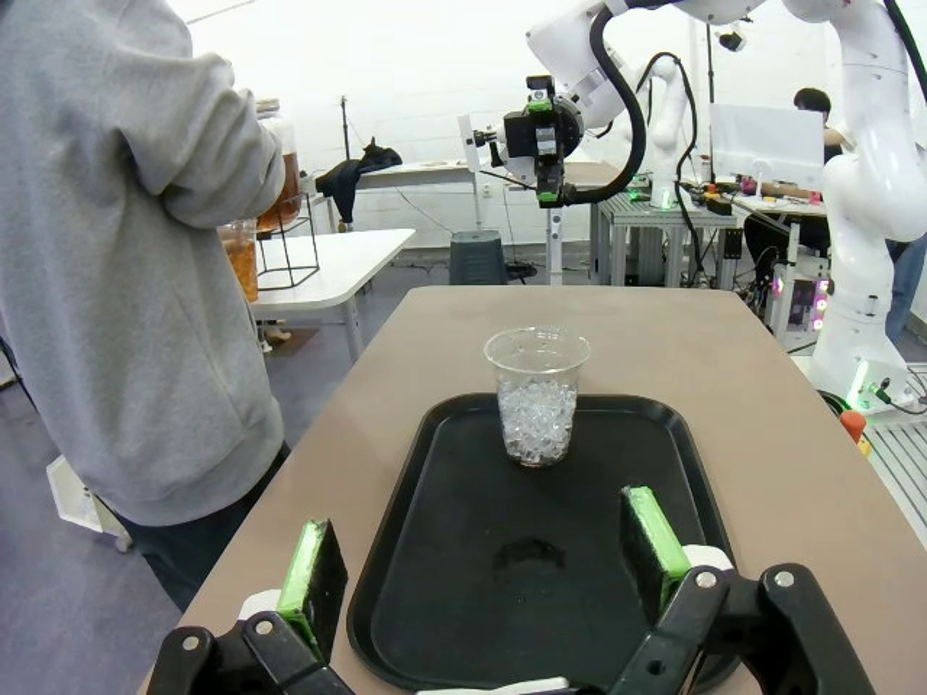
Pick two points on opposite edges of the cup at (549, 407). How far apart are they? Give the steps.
Physical size: about 12.4 cm
Opposite edges: (532, 327), (561, 458)
Size in the image = sqrt((561 - 532)^2 + (458 - 327)^2) = 134 px
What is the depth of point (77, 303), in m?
0.35
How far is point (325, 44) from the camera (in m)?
3.51
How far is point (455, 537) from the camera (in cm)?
39.6
